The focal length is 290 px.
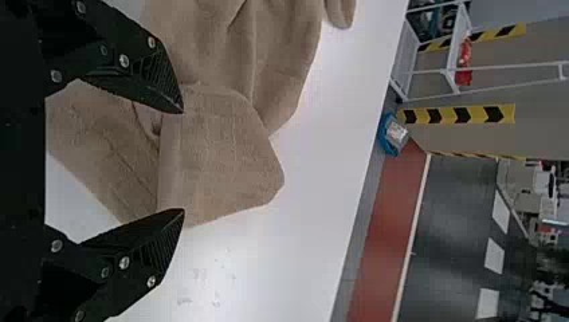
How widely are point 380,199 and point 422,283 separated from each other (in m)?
1.515

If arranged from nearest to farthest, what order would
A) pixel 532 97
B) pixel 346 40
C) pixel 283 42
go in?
1. pixel 283 42
2. pixel 346 40
3. pixel 532 97

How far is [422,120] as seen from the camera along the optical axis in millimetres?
2270

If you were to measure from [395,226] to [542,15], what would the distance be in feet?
6.069

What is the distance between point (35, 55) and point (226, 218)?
30.1 cm

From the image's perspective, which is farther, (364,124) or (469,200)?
(469,200)

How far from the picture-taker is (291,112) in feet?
1.354

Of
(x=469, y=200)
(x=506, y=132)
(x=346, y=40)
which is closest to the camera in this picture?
(x=346, y=40)

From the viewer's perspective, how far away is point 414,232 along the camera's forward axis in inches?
114.44

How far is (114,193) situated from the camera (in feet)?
0.912

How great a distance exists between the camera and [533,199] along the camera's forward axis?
262.11 inches

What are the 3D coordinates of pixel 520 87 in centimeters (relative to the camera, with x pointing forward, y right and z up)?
(187.5, 150.2, 46.8)

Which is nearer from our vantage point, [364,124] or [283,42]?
[283,42]

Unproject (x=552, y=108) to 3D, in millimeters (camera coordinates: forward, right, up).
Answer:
(1738, 1584, 312)

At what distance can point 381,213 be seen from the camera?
2.378m

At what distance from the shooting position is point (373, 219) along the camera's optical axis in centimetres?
229.6

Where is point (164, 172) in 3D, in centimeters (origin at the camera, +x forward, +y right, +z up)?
(29.0, -12.4, -1.3)

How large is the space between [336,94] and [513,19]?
7.715ft

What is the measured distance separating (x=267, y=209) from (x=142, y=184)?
181mm

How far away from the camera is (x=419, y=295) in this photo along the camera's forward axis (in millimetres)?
3133

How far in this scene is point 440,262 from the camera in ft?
11.742

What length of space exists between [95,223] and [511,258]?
9.829 metres

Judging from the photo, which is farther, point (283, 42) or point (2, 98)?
point (283, 42)
